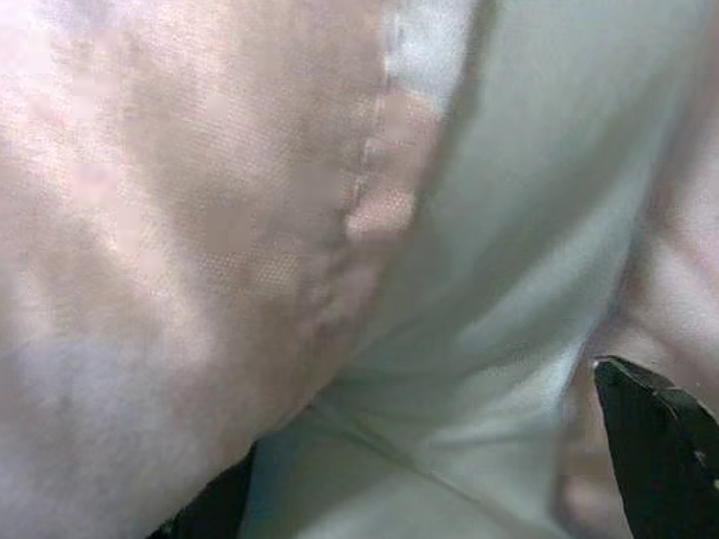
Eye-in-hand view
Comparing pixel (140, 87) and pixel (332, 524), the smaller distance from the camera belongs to pixel (140, 87).
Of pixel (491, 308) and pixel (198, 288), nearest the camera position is pixel (198, 288).
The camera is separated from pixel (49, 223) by 0.063 m.
